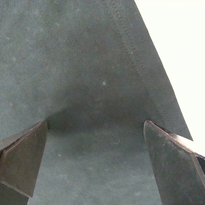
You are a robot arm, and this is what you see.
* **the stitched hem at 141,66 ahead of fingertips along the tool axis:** 2.3cm.
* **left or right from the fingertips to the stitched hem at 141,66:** Right.
